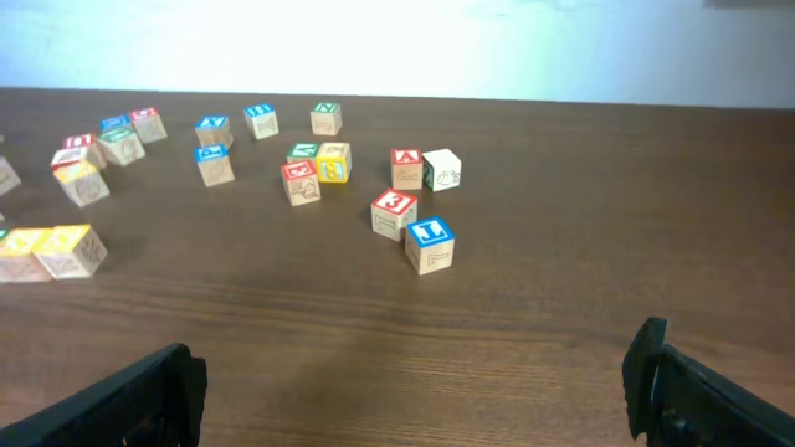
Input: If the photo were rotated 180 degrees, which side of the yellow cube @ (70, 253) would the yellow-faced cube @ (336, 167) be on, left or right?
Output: left
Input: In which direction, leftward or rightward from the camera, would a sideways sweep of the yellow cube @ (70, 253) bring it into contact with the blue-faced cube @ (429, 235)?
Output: rightward
